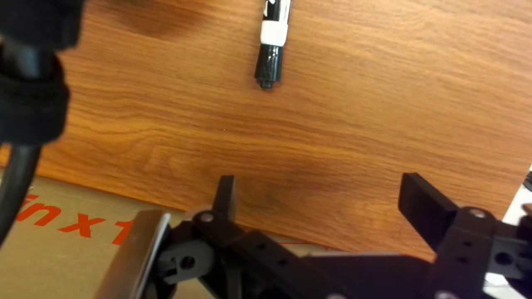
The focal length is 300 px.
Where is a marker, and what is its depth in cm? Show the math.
Pixel: (274, 30)
Opposite edges: (260, 42), (283, 45)
Size in the image = √((283 − 260)² + (45 − 42)²) = 23 px
Actual size ≈ 1.6 cm
Depth = focal length × actual size ÷ size in the image = 300 × 1.6 ÷ 23 = 20.9 cm
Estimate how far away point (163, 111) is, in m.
0.240
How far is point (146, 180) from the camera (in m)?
0.256
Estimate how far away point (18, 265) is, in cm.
18.4
